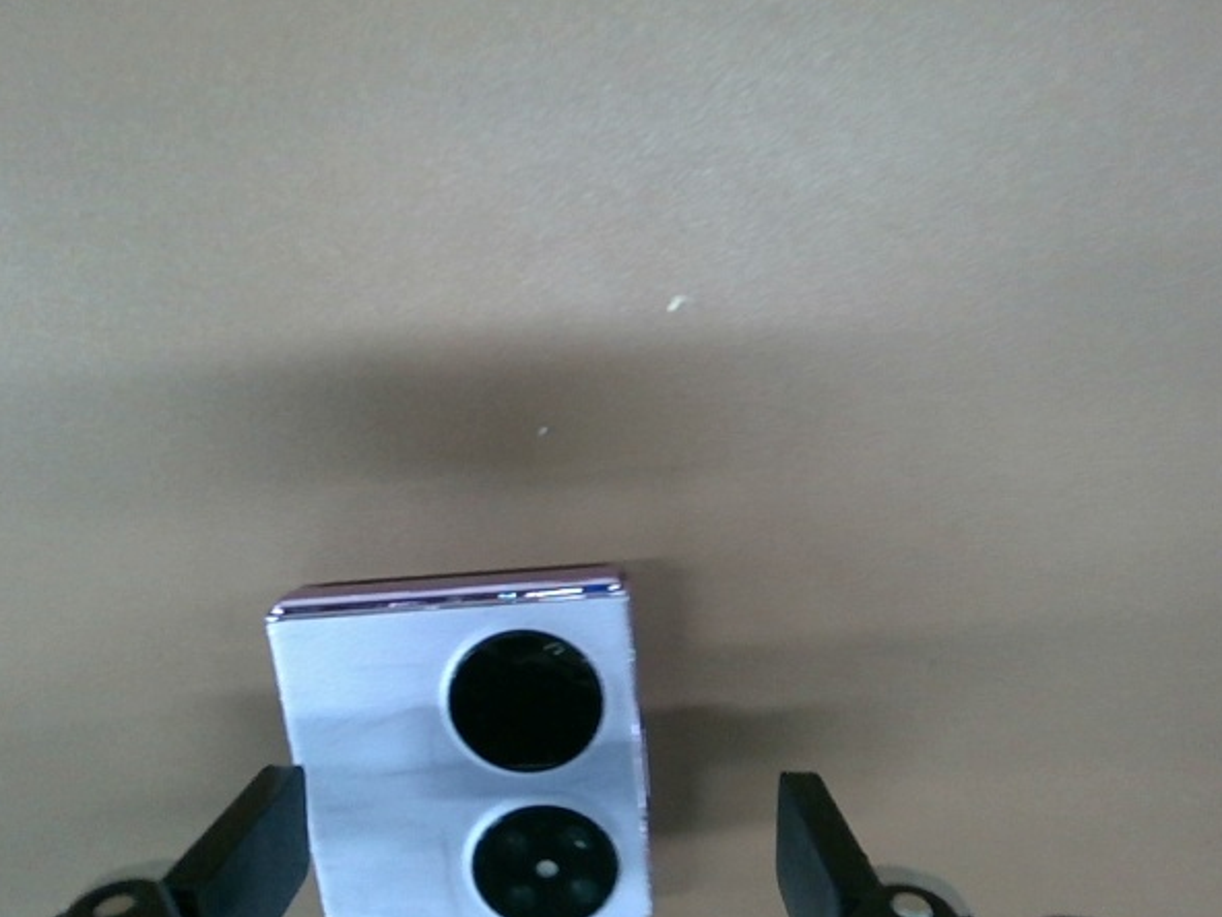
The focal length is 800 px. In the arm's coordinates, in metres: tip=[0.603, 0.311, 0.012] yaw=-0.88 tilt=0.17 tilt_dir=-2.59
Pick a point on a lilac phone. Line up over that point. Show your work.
Lilac phone: at (461, 779)
Spot straight below the gripper: (544, 788)
Error right in the image: about -0.017 m
Error up in the image: about 0.003 m
Image right, in the arm's axes = (cos(yaw), sin(yaw)) = (cos(-0.88), sin(-0.88)) = (0.637, -0.771)
Image up, in the arm's axes = (-sin(yaw), cos(yaw)) = (0.771, 0.637)
Move = error right * image right + error up * image up = -0.017 * (0.637, -0.771) + 0.003 * (0.771, 0.637) = (-0.009, 0.015) m
New position = tip + move = (0.603, 0.311) + (-0.009, 0.015) = (0.594, 0.326) m
Distance to move = sqrt((-0.009)^2 + 0.015^2) = 0.017 m
Lined up to begin with (within 0.02 m)? 0.017 < 0.02, so yes
